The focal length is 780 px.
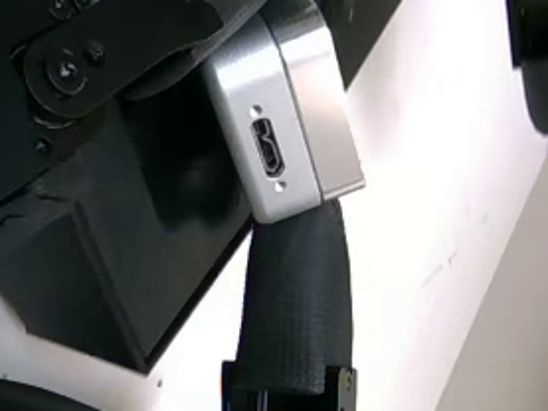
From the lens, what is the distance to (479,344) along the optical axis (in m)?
0.80

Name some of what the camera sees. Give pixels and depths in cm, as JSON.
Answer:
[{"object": "box", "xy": [123, 251], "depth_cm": 15.9}]

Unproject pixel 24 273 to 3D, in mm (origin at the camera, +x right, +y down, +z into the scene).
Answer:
(-55, 15, 167)

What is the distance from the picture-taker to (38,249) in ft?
0.52

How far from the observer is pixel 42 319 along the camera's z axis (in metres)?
0.18

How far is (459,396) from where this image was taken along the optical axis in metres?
0.76

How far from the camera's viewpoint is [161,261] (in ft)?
0.56

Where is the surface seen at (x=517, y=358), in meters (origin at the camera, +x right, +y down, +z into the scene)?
(0.233, 0.150, 0.781)

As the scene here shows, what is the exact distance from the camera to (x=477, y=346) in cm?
79.3

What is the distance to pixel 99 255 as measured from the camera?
0.15m

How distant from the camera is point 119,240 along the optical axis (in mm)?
157
